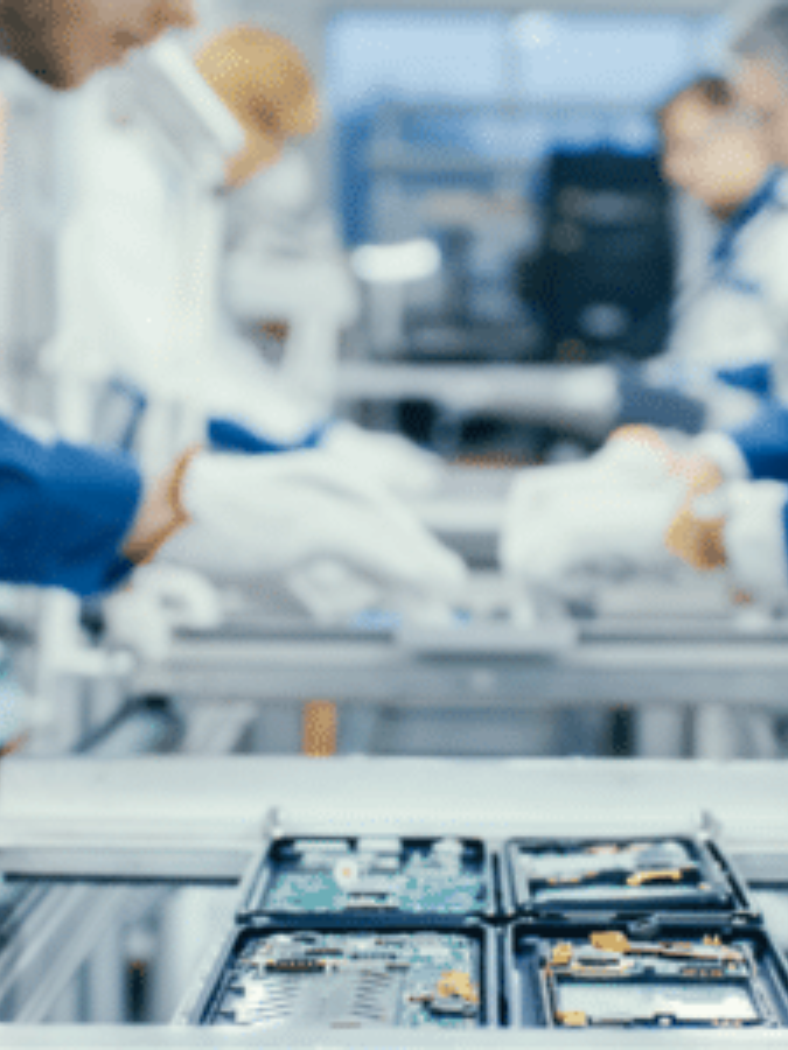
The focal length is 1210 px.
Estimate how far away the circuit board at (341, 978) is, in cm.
65.6
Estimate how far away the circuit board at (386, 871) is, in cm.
80.5
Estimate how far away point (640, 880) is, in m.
0.78
